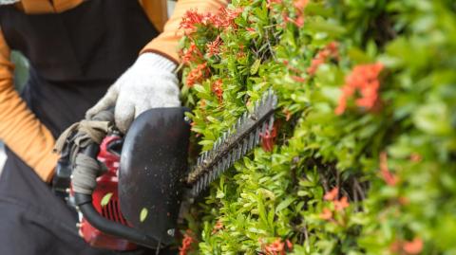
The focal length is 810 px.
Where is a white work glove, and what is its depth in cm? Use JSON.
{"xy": [141, 90], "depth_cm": 155.6}
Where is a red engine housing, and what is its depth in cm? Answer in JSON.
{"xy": [111, 206], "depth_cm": 159.3}
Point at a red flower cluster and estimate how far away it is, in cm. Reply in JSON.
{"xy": [210, 19], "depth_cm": 146.5}
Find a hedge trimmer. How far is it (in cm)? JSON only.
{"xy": [146, 173], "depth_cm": 145.4}
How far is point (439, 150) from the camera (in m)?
0.915
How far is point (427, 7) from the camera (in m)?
0.913
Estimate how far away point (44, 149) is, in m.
1.872
